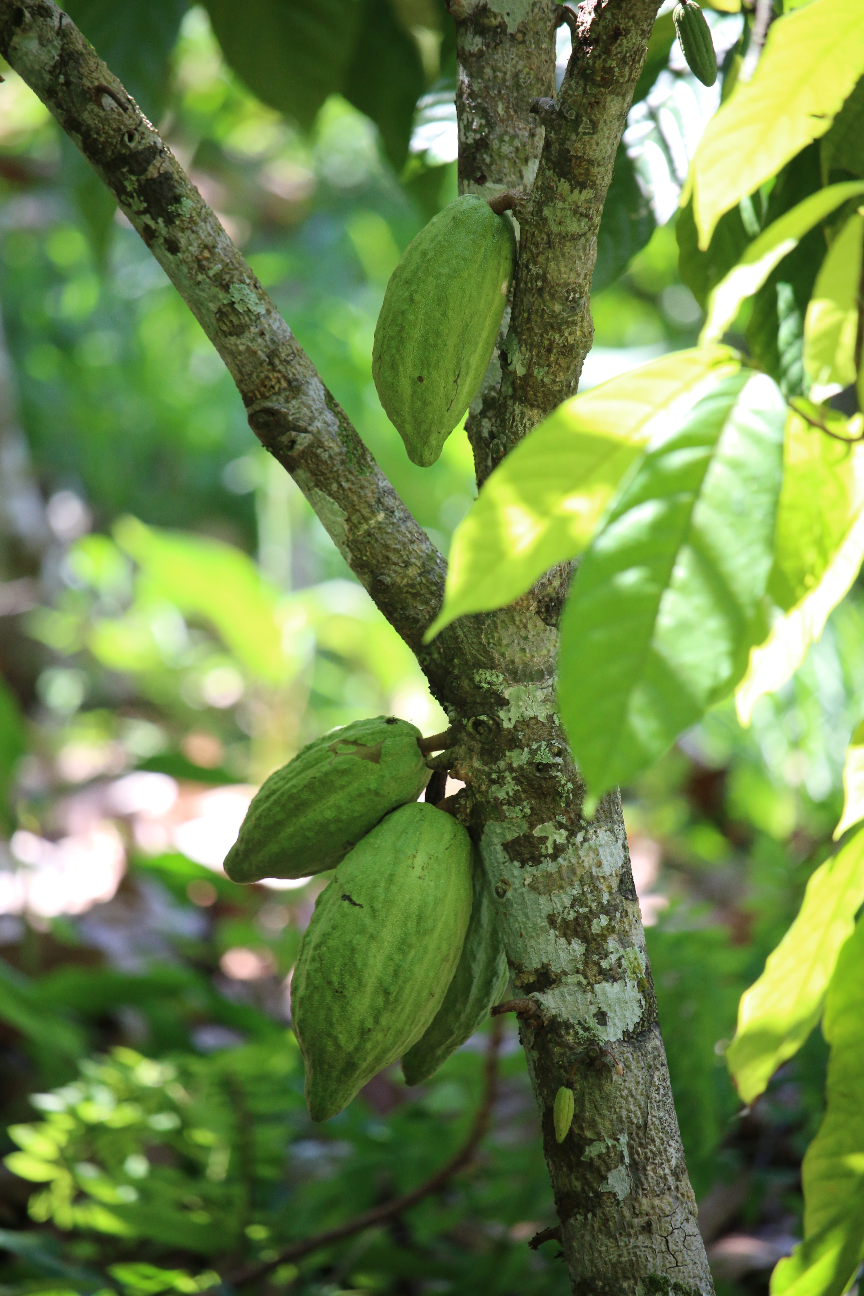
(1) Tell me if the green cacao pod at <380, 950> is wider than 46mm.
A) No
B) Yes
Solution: B
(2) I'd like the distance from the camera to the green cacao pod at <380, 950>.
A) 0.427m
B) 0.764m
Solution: B
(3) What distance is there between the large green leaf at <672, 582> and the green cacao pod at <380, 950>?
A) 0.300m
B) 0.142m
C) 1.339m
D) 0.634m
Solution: A
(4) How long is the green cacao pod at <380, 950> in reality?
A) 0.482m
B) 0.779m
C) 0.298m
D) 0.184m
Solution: D
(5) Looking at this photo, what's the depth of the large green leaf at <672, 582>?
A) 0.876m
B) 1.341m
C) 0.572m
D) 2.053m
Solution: C
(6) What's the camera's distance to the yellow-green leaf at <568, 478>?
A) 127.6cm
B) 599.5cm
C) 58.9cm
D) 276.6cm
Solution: C
